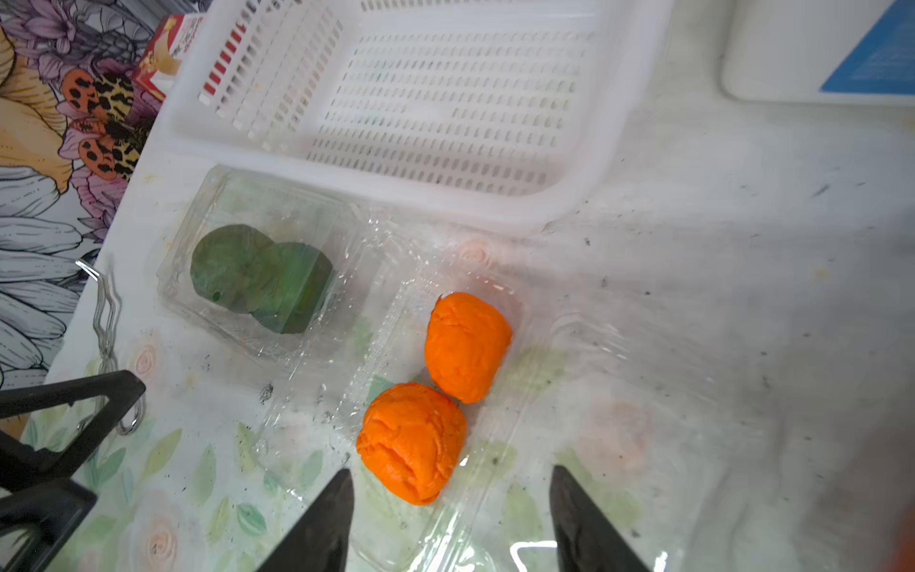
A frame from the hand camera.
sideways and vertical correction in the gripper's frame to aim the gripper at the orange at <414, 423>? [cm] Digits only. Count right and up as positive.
[-2.2, -6.0]
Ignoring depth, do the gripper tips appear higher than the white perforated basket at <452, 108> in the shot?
no
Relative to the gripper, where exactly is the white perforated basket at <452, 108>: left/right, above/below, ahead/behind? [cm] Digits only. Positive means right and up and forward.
[0.1, 10.2, 28.1]
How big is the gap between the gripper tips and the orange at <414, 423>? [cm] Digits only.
9.9
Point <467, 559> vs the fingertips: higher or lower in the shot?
lower
